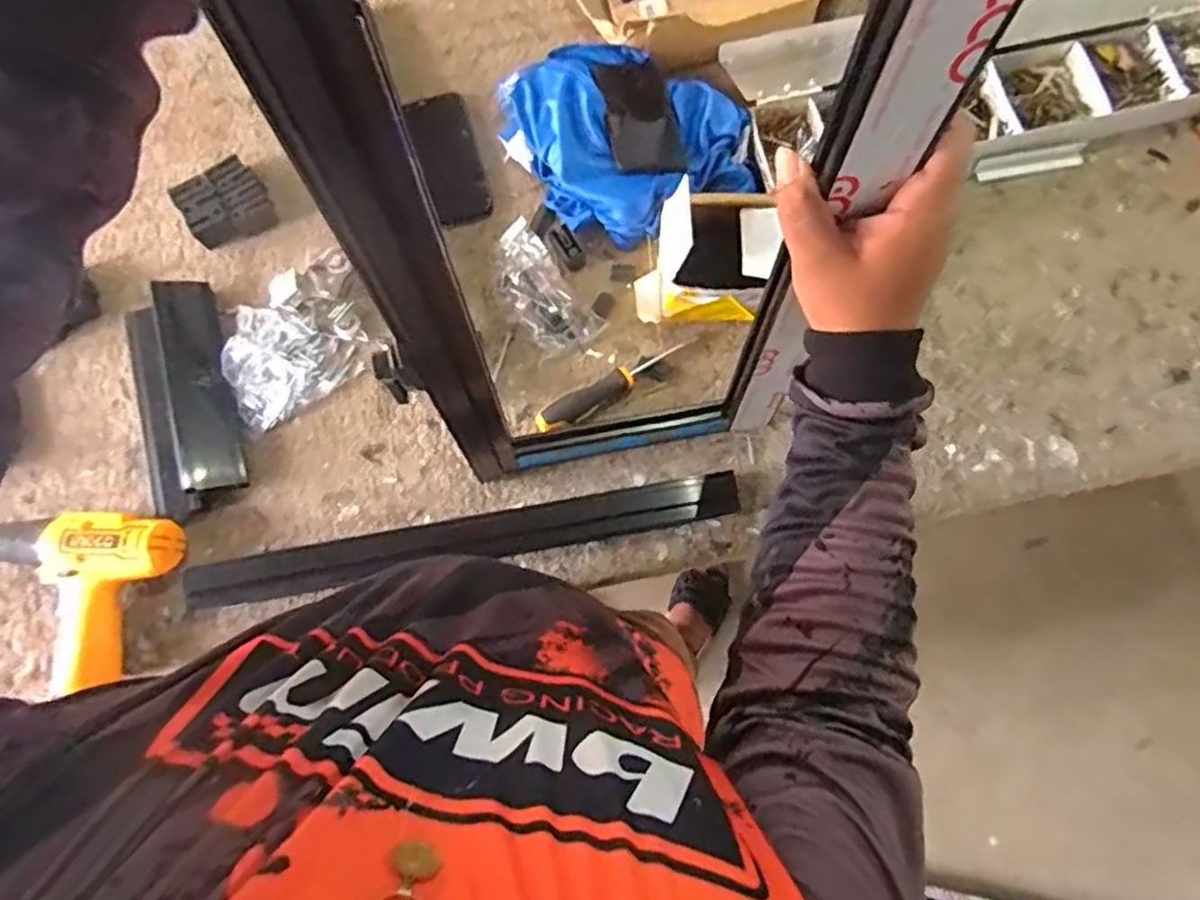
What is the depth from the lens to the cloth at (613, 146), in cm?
75.9
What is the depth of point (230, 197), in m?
0.75
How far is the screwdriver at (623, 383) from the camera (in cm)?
70.9
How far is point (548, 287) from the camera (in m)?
0.71
